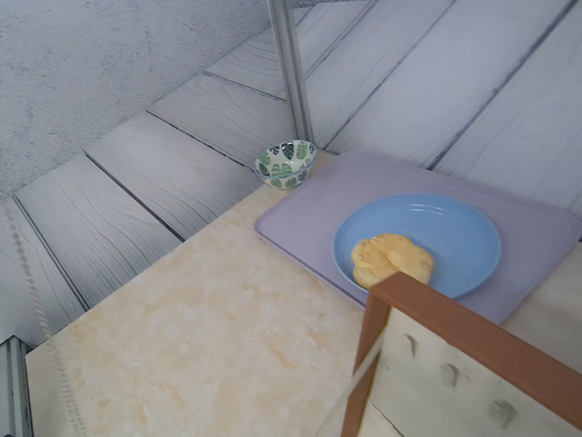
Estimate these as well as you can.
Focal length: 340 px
Say the depth of point (328, 53). (in mm) Roughly is fine. Reply in plain English.
About 669 mm.

Point (52, 1) from point (314, 315), distance? (in mm) Roughly is fine. Reply in plain English.
Around 539 mm, point to point.

What depth does the camera see point (52, 1) at? (in mm) Roughly is fine. Reply in plain English.
Estimated at 440 mm.

For this image, determine the depth of point (282, 65). (in mm) Roughly is fine. Reply in plain English.
About 721 mm from the camera.

Which one is more distant from the lens: point (306, 412) or point (314, 315)? Reply in plain English.
That would be point (314, 315).

how far is it point (282, 65) to point (328, 53)
(in mm) Roughly is fine. Reply in plain English.
About 101 mm, straight-line.

